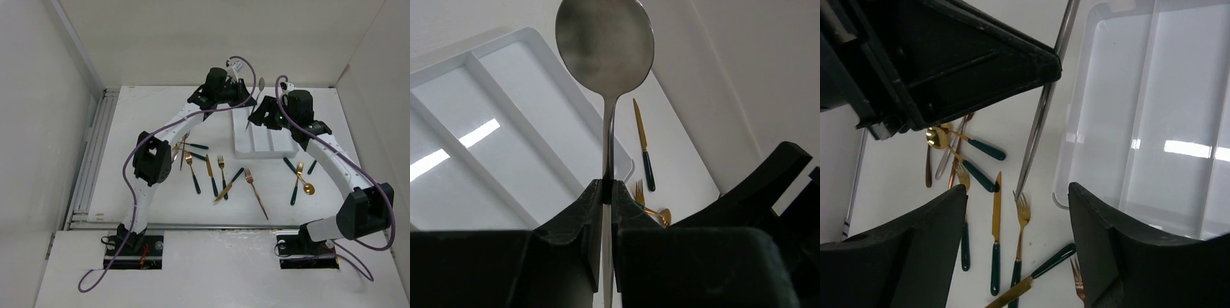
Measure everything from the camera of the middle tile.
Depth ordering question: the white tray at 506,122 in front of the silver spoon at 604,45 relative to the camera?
nope
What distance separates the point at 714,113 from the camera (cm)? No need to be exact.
Maybe 59 centimetres.
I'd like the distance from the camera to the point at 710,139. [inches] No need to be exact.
Close to 25 inches.
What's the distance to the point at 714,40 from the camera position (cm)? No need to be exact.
About 50 centimetres from the camera.
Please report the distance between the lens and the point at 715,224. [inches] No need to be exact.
Somewhere near 7 inches.
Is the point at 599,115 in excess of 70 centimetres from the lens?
nope
